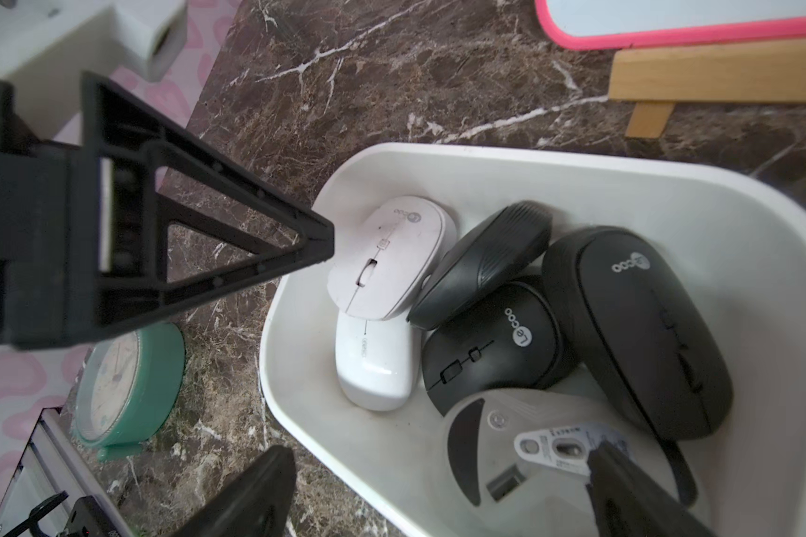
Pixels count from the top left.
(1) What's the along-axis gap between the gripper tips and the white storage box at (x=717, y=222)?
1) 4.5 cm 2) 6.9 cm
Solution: 2
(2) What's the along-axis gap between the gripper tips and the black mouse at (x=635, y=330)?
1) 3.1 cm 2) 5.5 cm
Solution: 2
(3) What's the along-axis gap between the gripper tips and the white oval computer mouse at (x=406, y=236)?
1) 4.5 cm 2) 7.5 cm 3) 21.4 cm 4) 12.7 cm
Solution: 4
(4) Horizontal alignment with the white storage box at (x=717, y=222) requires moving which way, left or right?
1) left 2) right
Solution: 2
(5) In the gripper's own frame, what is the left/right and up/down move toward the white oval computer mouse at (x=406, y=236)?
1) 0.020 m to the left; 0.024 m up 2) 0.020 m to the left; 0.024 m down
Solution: 1
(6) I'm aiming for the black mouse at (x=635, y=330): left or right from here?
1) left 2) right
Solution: 2
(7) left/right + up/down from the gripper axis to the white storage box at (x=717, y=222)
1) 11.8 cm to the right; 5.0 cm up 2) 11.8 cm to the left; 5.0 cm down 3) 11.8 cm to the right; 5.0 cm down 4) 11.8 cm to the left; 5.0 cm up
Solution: 1
